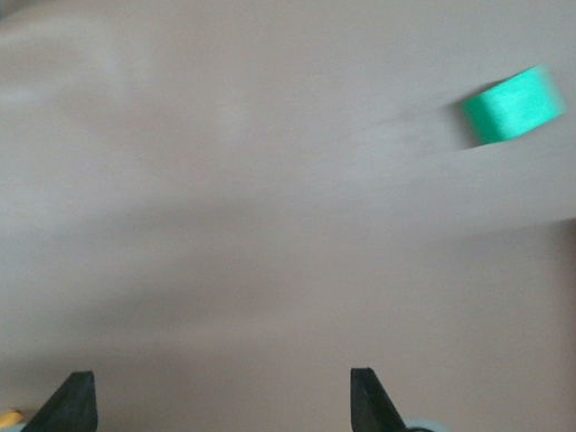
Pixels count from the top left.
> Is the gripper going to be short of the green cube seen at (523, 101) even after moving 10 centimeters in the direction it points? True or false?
true
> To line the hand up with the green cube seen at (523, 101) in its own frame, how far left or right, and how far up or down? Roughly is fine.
25 centimeters to the right; 14 centimeters up
